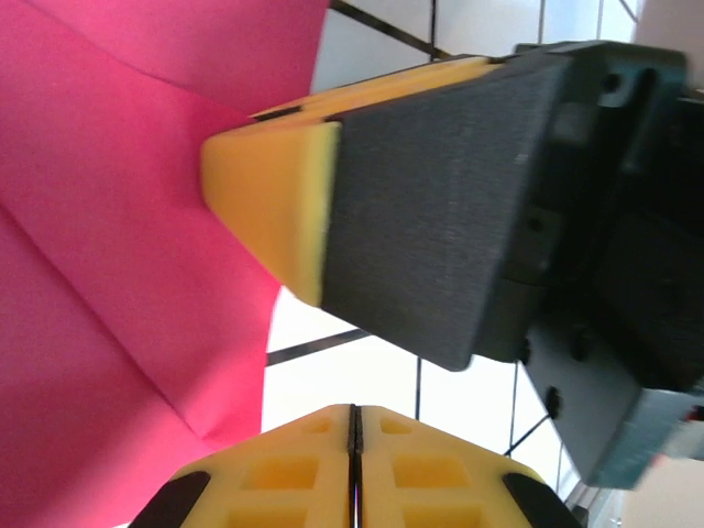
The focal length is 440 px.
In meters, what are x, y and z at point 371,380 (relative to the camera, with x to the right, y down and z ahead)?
(0.008, 0.040, 0.155)

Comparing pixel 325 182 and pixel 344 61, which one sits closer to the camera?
pixel 325 182

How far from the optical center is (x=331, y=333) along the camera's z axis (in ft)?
0.451

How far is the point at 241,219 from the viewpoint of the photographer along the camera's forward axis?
0.090 metres

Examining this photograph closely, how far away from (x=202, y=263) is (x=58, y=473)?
0.167ft

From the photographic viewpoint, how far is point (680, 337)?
62 mm

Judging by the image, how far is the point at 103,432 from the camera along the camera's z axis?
0.091 meters

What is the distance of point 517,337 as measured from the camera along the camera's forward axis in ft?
0.299

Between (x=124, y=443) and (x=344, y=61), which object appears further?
(x=344, y=61)

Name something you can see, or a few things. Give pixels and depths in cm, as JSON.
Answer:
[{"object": "paper", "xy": [110, 275], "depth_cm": 8.9}]

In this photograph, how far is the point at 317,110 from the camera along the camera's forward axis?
0.084m

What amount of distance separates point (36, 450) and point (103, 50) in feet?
0.256

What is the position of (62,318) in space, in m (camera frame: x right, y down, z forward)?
(-0.056, 0.010, 0.083)

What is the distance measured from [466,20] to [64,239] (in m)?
0.166

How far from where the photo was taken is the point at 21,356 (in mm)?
79

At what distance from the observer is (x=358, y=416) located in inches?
3.26

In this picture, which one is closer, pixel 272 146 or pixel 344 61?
pixel 272 146
